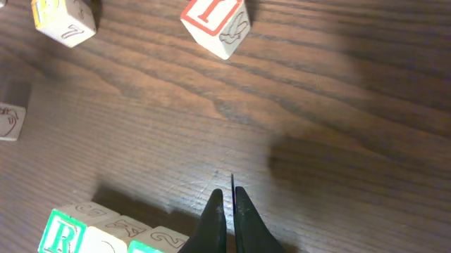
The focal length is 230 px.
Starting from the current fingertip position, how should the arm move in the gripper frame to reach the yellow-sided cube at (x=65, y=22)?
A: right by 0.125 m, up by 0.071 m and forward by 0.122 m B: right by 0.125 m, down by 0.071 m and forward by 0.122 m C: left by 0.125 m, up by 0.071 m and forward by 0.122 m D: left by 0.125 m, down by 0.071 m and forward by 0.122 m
C
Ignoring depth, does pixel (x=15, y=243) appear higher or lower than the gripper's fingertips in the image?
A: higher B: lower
B
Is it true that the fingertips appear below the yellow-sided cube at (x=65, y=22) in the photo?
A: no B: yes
B
